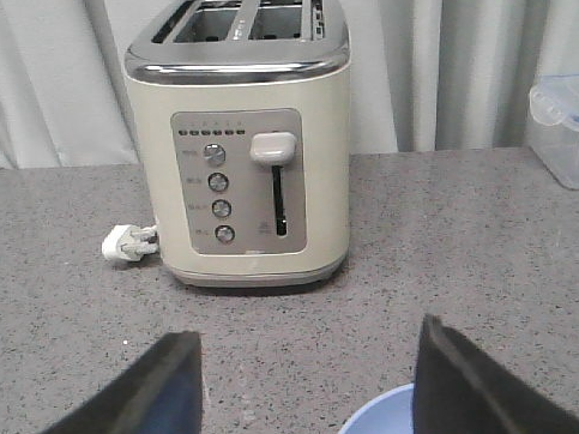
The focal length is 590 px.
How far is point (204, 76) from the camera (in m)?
0.36
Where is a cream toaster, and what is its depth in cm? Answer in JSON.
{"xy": [237, 76], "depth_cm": 35.6}
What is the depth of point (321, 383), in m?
0.38
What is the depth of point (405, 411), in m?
0.30
